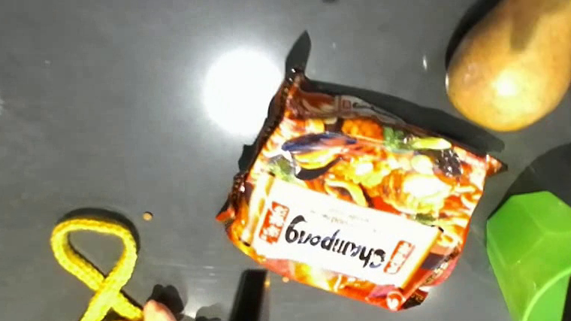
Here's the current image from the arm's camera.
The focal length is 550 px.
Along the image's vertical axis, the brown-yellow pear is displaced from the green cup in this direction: up.
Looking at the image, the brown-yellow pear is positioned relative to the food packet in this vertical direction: up.
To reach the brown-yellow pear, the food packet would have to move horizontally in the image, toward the right.
